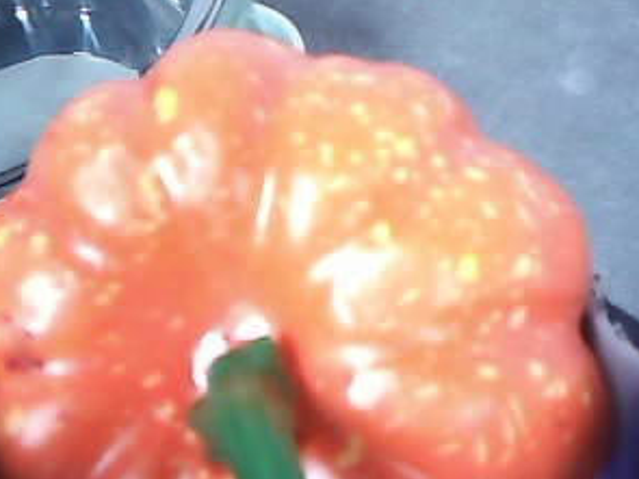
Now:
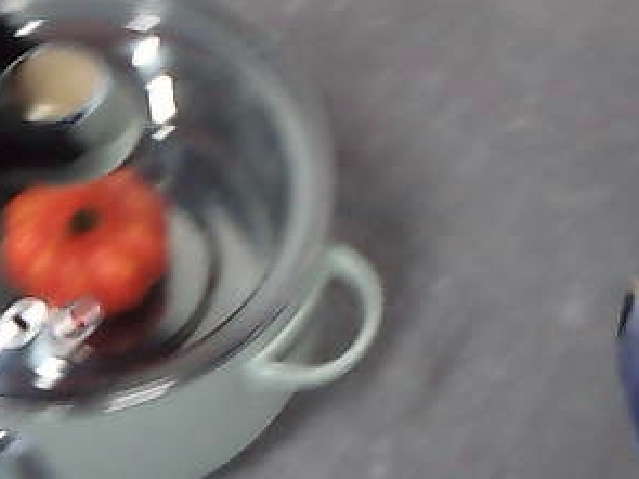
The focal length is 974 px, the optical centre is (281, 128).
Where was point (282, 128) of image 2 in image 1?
out of view
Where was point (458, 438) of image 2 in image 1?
hidden
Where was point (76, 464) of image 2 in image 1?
out of view
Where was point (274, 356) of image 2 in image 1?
hidden
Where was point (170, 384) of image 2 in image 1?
hidden
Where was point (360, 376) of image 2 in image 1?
hidden
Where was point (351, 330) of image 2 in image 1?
hidden
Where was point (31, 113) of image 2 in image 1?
out of view
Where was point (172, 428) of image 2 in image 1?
hidden
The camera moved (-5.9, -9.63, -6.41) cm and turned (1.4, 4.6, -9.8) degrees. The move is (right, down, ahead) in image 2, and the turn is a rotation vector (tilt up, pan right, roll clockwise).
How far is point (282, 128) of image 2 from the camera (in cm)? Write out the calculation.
In image 1: out of view, so can't triangulate
Estimated depth ≈ 48.0 cm
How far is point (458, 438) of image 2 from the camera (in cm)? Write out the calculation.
In image 1: hidden, so can't triangulate
Estimated depth ≈ 51.3 cm
